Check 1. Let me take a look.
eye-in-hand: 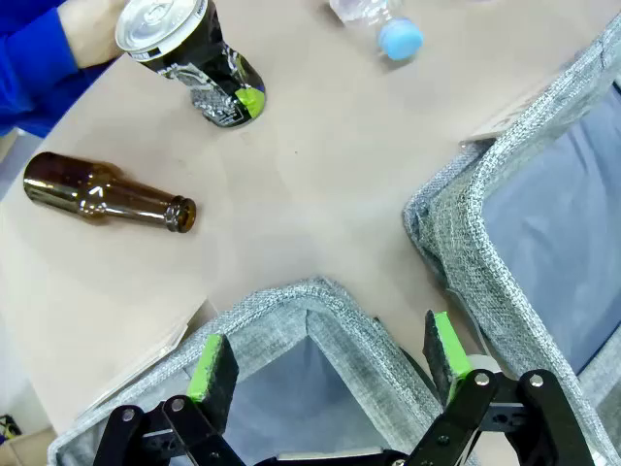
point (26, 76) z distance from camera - 257 millimeters.
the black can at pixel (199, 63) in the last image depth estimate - 185 millimeters.
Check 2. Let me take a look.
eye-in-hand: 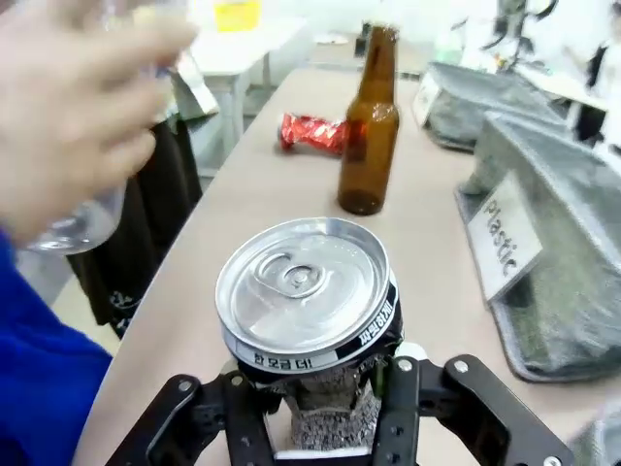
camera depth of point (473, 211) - 372 millimeters.
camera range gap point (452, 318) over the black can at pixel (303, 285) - 168 millimeters.
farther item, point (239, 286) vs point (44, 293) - Point (44, 293).
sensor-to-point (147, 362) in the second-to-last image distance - 262 millimeters.
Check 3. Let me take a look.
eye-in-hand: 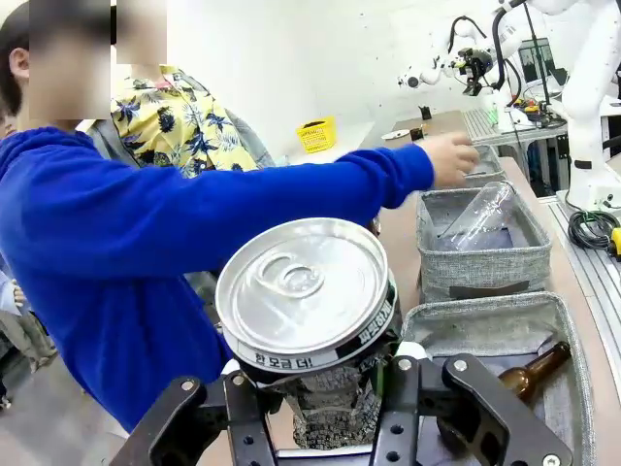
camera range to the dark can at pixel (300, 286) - 102 millimeters.
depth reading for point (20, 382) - 2283 millimeters.
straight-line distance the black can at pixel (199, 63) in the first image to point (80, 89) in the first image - 259 millimeters.
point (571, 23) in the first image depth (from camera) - 233 millimeters.
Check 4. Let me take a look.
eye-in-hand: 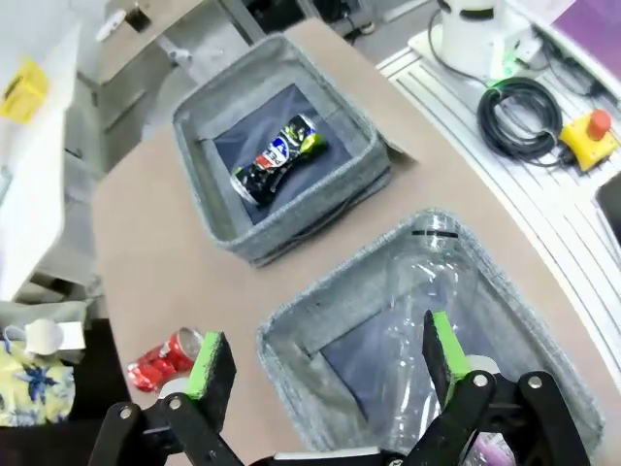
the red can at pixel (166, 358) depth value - 424 millimeters.
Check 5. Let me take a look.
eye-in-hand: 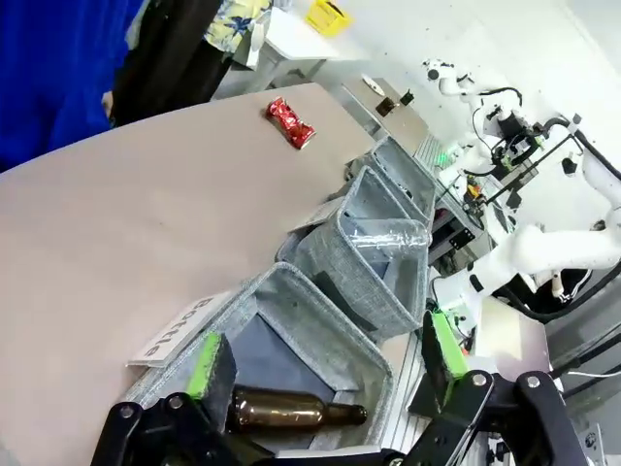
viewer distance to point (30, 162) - 330 millimeters.
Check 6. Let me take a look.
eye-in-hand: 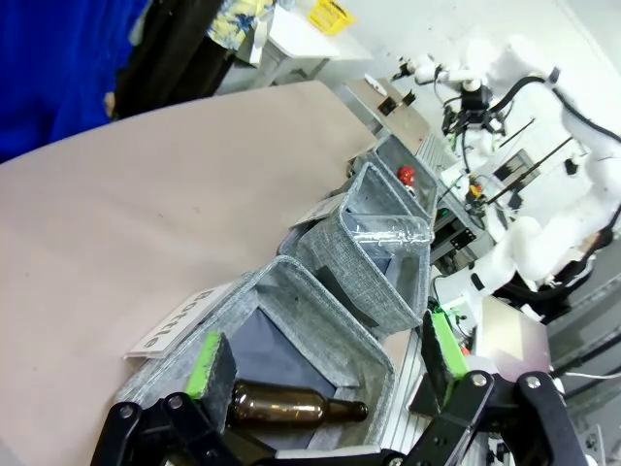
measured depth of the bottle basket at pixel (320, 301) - 439 millimeters.
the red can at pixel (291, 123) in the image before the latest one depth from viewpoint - 750 millimeters.
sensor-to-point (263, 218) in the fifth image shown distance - 564 millimeters.
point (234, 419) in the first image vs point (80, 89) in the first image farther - Point (80, 89) in the first image.
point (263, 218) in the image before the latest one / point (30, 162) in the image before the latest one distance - 363 millimeters.
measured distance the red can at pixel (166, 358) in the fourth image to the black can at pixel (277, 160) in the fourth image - 299 millimeters.
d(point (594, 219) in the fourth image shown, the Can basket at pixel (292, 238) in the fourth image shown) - 461 millimeters.
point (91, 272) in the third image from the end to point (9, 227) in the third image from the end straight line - 826 millimeters.
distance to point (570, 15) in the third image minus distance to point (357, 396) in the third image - 1999 millimeters.
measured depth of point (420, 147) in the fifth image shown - 2188 millimeters.
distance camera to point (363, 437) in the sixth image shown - 361 millimeters.
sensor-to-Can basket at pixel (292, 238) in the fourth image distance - 422 millimeters.
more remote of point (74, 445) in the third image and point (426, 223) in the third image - Point (74, 445) in the third image.
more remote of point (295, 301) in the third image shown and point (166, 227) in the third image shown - Point (166, 227) in the third image shown.
